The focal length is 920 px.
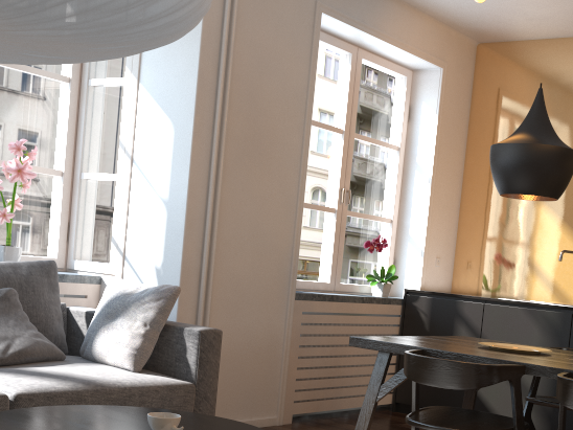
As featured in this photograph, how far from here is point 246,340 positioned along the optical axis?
531cm

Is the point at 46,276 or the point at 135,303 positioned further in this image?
the point at 46,276

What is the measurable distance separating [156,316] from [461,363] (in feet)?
4.86

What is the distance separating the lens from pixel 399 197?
22.6ft

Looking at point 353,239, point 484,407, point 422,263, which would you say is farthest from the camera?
point 353,239

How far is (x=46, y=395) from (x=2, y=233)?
5040cm

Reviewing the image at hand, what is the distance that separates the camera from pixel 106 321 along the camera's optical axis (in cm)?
437

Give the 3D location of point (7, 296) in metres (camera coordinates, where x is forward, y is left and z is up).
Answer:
(4.32, 1.27, -0.38)

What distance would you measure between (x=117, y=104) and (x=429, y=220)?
46.9 metres

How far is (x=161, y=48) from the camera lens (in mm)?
5151

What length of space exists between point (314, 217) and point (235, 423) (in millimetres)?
48728

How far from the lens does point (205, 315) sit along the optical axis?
5.02 m

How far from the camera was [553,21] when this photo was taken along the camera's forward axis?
6346 millimetres

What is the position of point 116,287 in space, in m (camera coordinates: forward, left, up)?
(4.53, 0.82, -0.35)

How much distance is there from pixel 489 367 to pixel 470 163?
3.72 metres

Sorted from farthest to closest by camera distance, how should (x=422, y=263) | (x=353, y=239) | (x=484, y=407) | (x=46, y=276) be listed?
(x=353, y=239) → (x=422, y=263) → (x=484, y=407) → (x=46, y=276)

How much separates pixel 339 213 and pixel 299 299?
0.89m

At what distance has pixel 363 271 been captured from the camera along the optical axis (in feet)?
174

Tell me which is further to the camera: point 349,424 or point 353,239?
point 353,239

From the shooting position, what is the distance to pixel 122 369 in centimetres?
420

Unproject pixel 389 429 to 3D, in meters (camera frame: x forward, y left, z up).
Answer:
(5.73, -0.65, -1.35)

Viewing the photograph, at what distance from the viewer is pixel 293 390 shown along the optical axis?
5635 millimetres

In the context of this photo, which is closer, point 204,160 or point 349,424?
point 204,160
